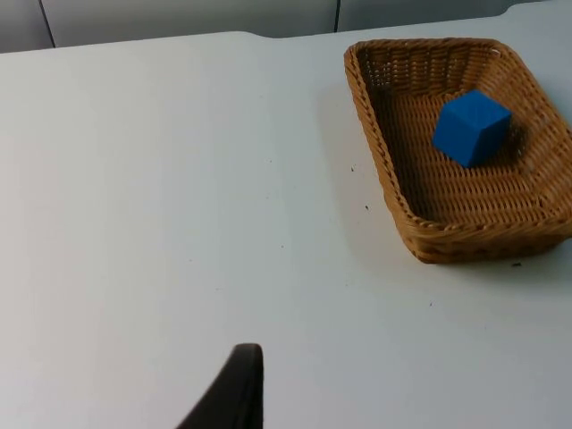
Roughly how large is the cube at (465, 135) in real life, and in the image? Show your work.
Physical size ≈ 6.7 cm
Edges: (451, 158), (489, 99)
Size in pixels = √((489 − 451)² + (158 − 99)²) = 70 px
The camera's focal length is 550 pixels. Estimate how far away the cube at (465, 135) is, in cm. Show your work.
Depth = focal length × physical size ÷ size in pixels = 550 × 6.7 ÷ 70 = 52.6 cm
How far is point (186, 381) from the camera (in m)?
0.414
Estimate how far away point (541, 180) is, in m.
0.534
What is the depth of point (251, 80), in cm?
67.4
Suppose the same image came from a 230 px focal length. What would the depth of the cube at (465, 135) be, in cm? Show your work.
Depth = focal length × physical size ÷ size in pixels = 230 × 6.7 ÷ 70 = 22.0 cm
